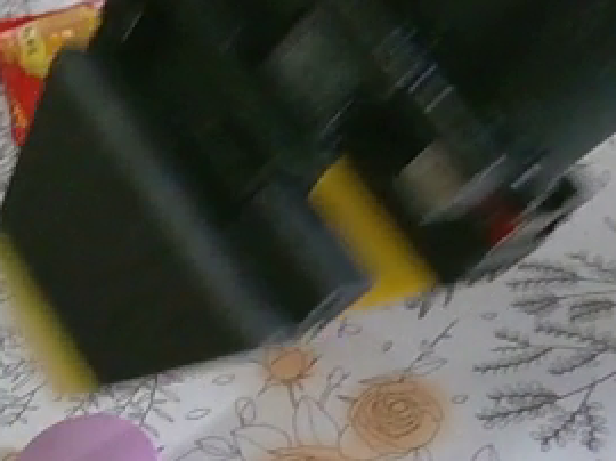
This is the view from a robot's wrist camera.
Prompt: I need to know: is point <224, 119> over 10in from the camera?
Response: No.

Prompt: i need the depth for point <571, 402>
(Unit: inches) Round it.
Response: About 11in.

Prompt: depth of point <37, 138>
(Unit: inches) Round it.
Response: About 6in.

